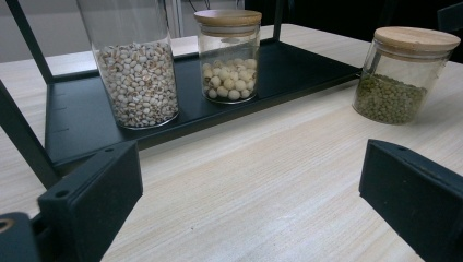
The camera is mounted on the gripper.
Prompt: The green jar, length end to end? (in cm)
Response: 10.5 cm.

